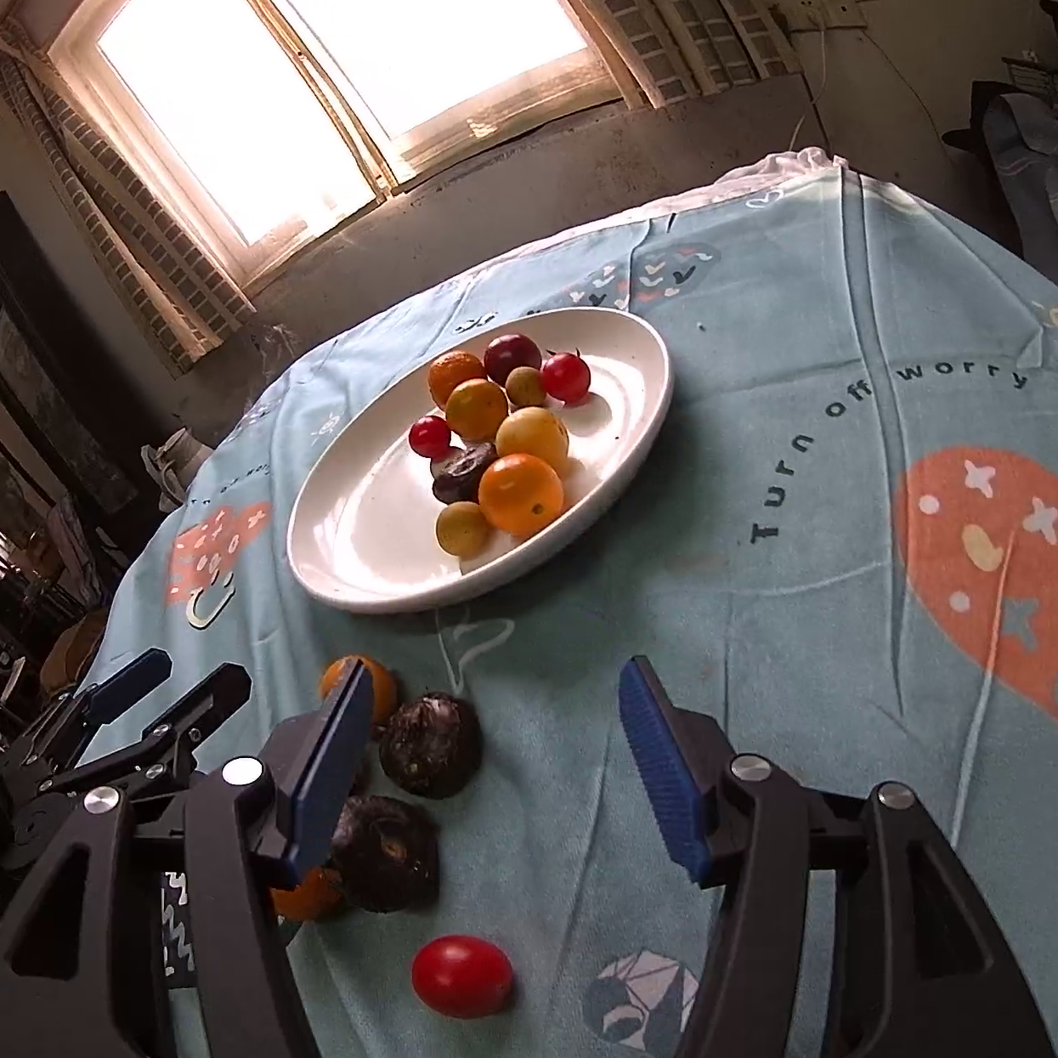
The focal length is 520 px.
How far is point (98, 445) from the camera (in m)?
1.33
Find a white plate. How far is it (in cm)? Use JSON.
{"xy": [363, 551], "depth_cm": 31.2}
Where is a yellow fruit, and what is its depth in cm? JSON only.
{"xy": [533, 432], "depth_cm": 25.1}
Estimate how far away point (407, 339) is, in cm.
58.5
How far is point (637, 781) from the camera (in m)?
0.15
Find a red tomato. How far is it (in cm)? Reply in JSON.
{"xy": [462, 976], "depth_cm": 11.2}
